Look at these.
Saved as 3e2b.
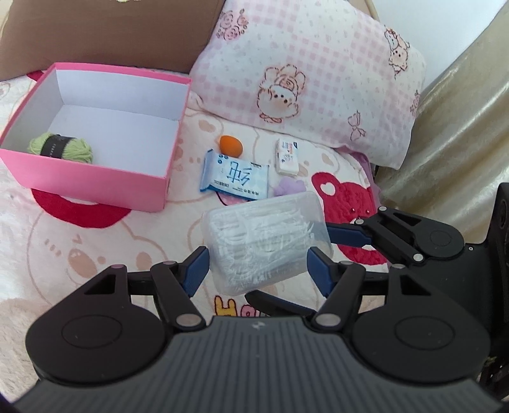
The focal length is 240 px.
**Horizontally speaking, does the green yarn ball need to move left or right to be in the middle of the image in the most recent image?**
right

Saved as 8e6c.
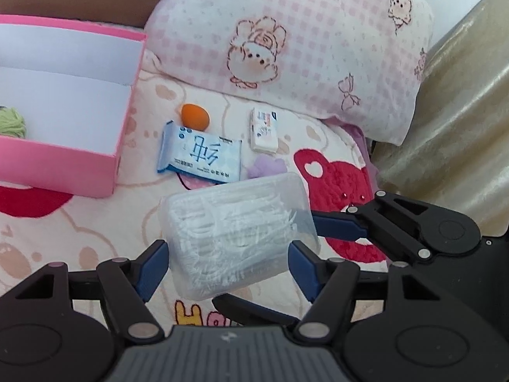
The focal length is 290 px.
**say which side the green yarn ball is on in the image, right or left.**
left

